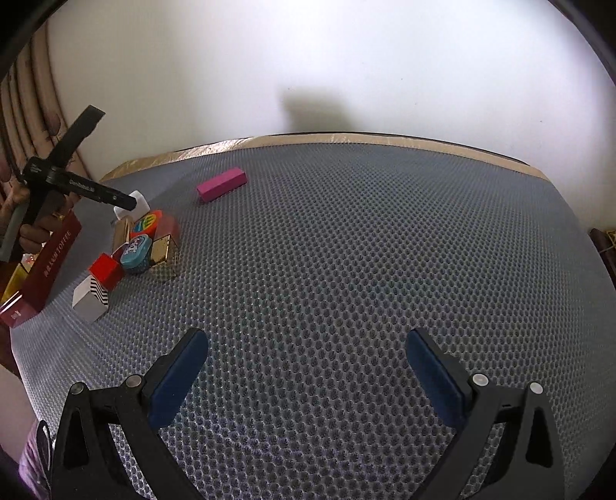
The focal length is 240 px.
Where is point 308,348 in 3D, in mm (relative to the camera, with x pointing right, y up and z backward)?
(1, -54, -140)

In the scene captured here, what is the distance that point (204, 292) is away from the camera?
0.181 m

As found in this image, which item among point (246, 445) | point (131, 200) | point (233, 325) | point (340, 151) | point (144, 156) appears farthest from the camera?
point (144, 156)

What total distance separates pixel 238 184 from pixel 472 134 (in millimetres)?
443

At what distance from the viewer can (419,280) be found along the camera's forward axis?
0.162 metres

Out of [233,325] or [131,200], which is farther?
[131,200]

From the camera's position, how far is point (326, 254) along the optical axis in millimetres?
188

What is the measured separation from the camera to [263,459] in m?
0.095

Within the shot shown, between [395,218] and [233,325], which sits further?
[395,218]

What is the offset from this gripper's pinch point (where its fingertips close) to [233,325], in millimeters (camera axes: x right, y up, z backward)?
(-52, -9, -26)

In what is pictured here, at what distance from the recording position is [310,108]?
0.394m

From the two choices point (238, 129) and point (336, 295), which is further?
point (238, 129)

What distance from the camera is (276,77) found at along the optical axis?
35.5 centimetres

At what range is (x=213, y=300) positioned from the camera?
17.3cm

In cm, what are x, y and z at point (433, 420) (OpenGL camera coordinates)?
(7.1, -8.9, -9.7)

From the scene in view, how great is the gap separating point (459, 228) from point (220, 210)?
253mm

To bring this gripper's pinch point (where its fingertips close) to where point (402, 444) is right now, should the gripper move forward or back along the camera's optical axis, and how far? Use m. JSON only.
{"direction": "back", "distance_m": 0.038}

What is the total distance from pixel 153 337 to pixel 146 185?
1.180 feet

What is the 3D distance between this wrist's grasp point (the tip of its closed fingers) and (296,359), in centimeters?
2.5

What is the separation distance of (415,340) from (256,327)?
10.1 centimetres

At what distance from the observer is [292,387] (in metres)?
0.124

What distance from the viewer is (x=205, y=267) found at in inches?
7.78

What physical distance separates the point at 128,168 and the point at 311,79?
546mm

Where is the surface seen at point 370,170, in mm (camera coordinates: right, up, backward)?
(79, 112, -273)

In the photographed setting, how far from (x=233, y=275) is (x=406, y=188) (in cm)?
20.2

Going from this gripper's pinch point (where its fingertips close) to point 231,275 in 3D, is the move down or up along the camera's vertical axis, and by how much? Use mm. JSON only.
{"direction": "up", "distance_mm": 25}

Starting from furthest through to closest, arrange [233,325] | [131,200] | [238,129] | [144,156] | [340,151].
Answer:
[144,156], [238,129], [340,151], [131,200], [233,325]
